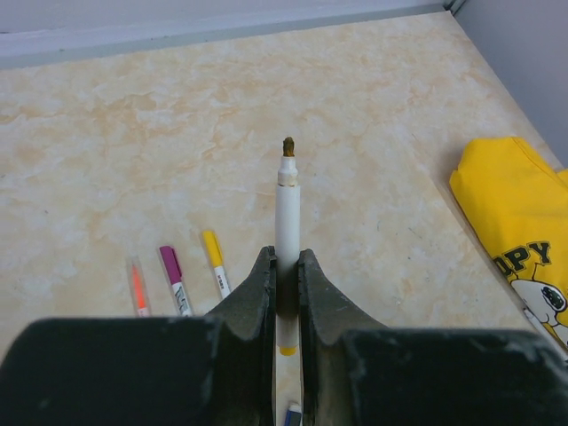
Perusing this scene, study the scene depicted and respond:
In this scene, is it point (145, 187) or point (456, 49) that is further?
point (456, 49)

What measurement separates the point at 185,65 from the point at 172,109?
0.077m

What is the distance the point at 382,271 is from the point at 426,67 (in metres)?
0.399

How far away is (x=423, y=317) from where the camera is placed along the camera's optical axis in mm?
428

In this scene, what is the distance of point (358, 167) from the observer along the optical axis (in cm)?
48.6

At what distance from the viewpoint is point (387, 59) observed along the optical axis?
0.591 meters

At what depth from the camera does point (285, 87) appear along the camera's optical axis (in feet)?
1.653

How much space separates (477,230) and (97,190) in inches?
19.33

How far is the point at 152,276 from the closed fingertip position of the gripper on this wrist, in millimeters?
257

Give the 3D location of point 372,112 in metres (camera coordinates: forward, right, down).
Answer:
(0.534, 0.129, -0.156)

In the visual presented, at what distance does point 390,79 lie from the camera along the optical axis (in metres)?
0.574

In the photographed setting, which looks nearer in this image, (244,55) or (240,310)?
(240,310)

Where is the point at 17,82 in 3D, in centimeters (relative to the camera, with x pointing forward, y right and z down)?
(39.4, -31.2, -15.0)

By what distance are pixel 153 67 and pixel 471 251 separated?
1.648 ft

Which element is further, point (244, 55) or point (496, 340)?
point (244, 55)

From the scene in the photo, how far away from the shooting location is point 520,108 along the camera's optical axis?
0.646 meters

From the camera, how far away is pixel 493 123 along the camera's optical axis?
0.607 meters

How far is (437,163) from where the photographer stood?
533mm

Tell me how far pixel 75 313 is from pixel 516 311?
0.536 metres

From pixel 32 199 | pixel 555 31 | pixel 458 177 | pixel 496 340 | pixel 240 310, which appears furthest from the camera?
pixel 555 31

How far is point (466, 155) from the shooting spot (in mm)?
494

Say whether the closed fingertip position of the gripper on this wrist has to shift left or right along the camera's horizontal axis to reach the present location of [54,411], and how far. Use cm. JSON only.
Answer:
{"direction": "left", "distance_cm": 2.1}

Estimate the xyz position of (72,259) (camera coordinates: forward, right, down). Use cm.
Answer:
(34.3, -21.6, 4.6)

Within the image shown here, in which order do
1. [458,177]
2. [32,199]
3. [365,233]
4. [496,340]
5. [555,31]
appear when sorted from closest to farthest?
[496,340]
[32,199]
[365,233]
[458,177]
[555,31]

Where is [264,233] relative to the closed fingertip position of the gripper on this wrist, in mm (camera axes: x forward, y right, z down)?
(261, -30, 5)

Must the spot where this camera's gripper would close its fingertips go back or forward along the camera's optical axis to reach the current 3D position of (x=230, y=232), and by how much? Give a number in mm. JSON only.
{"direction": "forward", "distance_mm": 250}

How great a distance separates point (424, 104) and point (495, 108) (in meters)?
0.157
